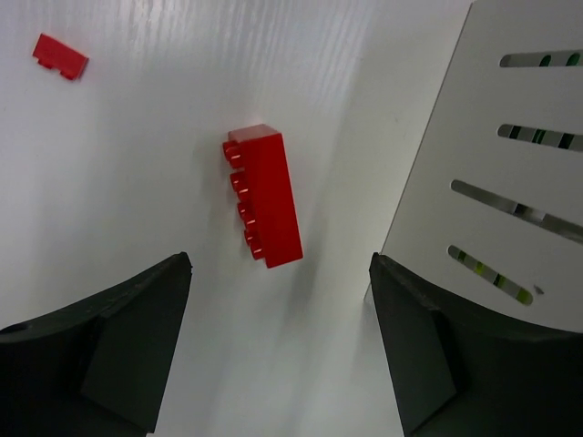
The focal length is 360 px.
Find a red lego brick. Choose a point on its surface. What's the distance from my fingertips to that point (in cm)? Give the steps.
Where the fingertips would meet: pixel (278, 263), depth: about 14.9 cm
Red lego brick: pixel (253, 149), depth: about 15.2 cm
Ahead = object depth - fingertip depth = 15.2 - 14.9 = 0.3 cm
Right of the fingertips: about -1.1 cm
Down from the fingertips: about -4.8 cm
Total distance = sqrt(ahead^2 + right^2 + down^2) = sqrt(0.3^2 + (-1.1)^2 + (-4.8)^2) = 4.9 cm
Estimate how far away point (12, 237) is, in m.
0.16
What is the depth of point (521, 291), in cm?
14.4
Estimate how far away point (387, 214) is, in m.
0.22
